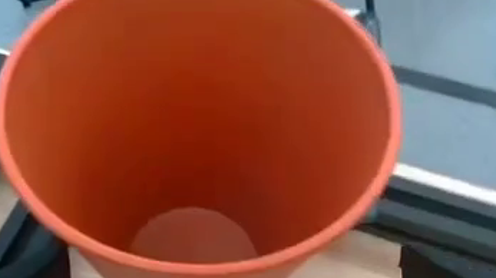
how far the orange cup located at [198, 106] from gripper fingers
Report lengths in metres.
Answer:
~0.054 metres.
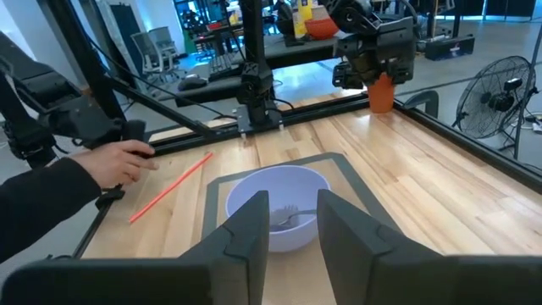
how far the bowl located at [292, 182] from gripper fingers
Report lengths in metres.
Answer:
~0.340 metres.
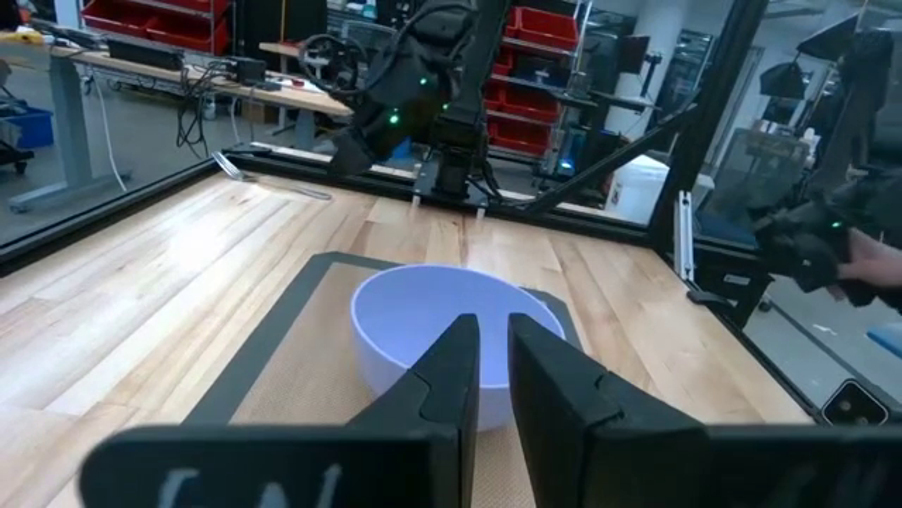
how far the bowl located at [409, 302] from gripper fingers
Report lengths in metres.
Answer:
~0.264 metres.
